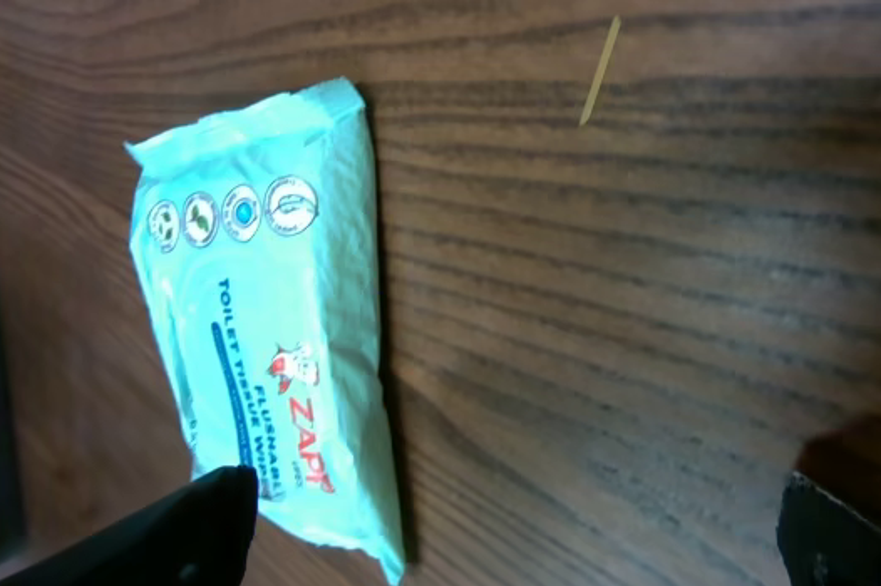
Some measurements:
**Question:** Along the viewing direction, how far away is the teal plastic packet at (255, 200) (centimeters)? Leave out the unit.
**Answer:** 13.5

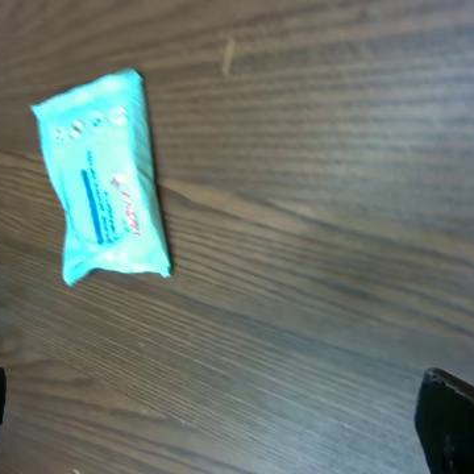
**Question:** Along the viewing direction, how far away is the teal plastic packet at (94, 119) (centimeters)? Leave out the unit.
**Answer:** 27.5

